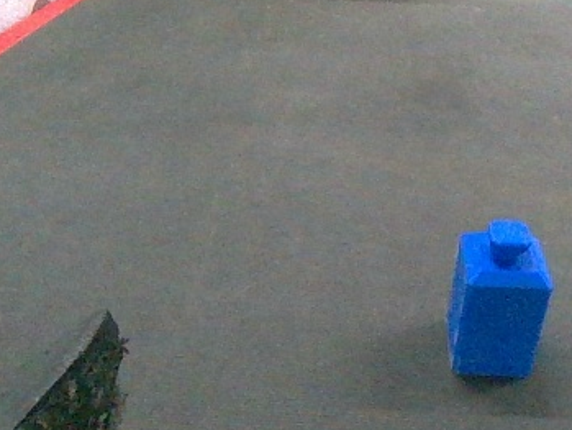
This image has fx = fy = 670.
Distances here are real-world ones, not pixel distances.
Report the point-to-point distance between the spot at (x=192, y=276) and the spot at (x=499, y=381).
8.4 inches
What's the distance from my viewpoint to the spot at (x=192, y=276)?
18.4 inches
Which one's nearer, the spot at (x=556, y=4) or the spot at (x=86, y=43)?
the spot at (x=86, y=43)
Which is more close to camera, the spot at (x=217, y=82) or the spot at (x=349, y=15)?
the spot at (x=217, y=82)
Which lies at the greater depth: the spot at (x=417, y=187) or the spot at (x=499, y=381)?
the spot at (x=417, y=187)
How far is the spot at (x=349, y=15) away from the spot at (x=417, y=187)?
20.0 inches
